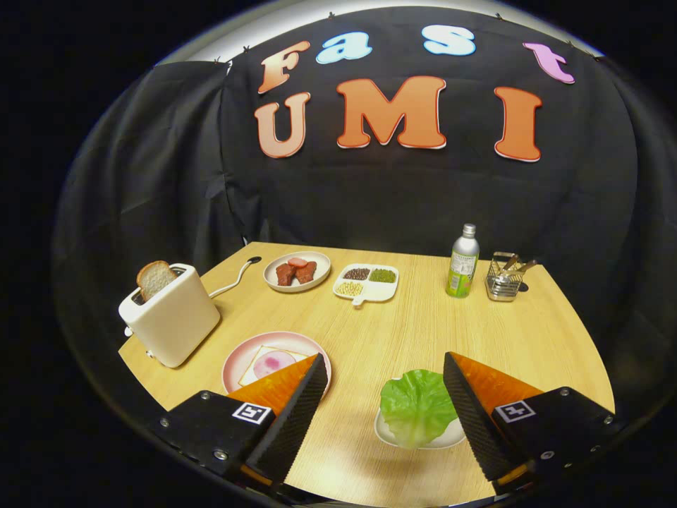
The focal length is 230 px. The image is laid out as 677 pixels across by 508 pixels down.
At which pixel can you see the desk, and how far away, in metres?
[423, 317], 0.444 metres

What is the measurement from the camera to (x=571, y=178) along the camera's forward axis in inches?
16.59

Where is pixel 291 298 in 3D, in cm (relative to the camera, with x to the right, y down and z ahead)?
(-12.3, 12.8, 57.7)

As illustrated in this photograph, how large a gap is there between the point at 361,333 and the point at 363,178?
1.943 ft

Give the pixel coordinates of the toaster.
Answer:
[173,317]

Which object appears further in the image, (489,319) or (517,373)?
(489,319)

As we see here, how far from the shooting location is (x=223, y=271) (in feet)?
2.58

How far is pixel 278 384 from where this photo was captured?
10.0cm

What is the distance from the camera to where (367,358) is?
367 millimetres

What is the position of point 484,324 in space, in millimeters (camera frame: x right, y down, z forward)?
(295, 167, 386)

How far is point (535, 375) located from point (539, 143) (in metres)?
0.75

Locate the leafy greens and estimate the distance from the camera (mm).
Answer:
[415, 406], 171 mm

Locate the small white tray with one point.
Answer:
(387,432)

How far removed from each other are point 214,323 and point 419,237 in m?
0.71

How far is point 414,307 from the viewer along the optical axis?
0.48m

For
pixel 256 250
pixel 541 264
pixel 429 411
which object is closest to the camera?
pixel 429 411

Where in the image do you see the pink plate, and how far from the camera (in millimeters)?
(240,359), 363 millimeters

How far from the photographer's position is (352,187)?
2.656 ft

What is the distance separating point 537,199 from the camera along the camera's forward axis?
51.9 centimetres

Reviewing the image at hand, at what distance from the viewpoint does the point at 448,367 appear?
11.8 centimetres

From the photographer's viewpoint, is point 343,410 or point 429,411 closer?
point 429,411

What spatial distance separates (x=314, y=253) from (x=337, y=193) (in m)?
0.28
